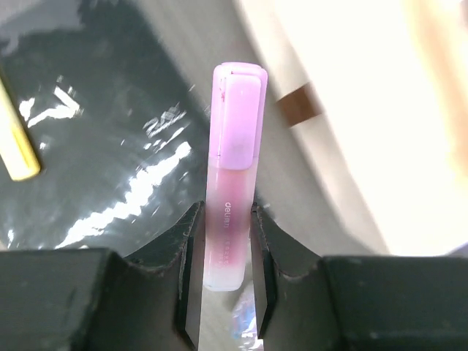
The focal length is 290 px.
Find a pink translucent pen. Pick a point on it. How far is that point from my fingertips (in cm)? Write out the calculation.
Where the fingertips would meet: pixel (229, 209), depth ≈ 14.9 cm
Pink translucent pen: pixel (239, 83), depth ≈ 11.6 cm
Forward = object depth − fingertip depth = 11.6 − 14.9 = -3.3 cm
Right of the fingertips ≈ 0.5 cm
Down from the fingertips ≈ -5.5 cm
Straight-line distance = √(forward² + right² + down²) = √((-3.3)² + 0.5² + (-5.5)²) = 6.4 cm
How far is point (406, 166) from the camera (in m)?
0.237
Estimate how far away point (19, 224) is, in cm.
28.8
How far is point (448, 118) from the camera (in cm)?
23.2
